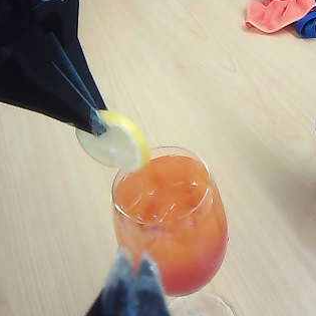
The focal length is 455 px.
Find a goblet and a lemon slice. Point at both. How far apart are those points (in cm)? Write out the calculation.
Goblet: at (171, 226), depth ~ 27.6 cm
Lemon slice: at (115, 142), depth ~ 29.6 cm
Offset in the image plane ~ 6.0 cm
Depth offset = 29.6 - 27.6 = 2.0 cm
Straight-line distance = sqrt(offset in the image plane**2 + depth offset**2) = sqrt(6.0**2 + 2.0**2) = 6.3 cm
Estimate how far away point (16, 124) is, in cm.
69.0
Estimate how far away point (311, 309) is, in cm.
41.4
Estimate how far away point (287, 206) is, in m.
0.51
